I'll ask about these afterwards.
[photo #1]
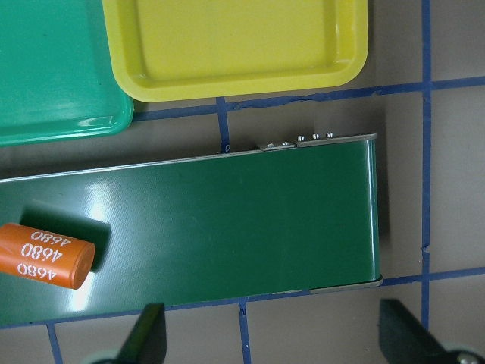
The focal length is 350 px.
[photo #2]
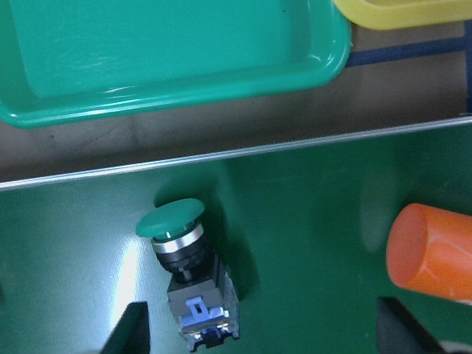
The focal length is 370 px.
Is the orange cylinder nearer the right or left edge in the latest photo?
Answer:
Right
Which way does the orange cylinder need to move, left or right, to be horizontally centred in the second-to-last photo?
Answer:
Right
